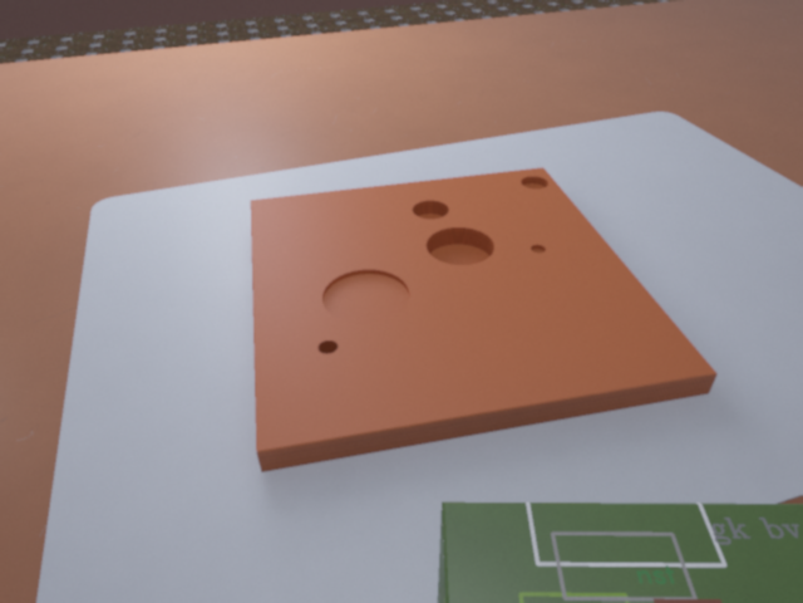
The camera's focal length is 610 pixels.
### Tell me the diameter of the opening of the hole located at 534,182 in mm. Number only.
18

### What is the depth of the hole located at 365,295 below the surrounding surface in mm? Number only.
3

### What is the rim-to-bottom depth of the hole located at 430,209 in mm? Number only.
10

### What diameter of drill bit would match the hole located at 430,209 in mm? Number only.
23

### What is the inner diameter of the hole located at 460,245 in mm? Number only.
39

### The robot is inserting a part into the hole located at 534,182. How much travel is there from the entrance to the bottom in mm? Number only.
6

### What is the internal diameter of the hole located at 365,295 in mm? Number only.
45

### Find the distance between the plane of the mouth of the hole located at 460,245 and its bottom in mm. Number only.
12

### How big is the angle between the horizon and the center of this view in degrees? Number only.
39

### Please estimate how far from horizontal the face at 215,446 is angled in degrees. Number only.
0

